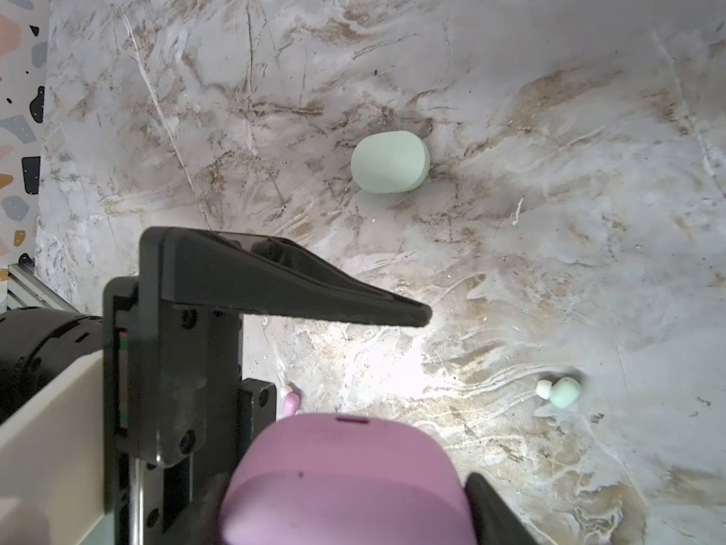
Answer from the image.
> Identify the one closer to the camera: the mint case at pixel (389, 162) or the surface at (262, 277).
The surface at (262, 277)
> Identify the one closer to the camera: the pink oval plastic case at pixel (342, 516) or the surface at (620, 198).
The pink oval plastic case at pixel (342, 516)
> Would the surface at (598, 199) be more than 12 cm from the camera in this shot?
Yes
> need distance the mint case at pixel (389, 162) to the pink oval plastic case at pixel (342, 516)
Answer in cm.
23.8 cm
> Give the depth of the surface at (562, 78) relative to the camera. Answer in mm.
250 mm
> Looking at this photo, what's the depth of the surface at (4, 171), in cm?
53.2 cm
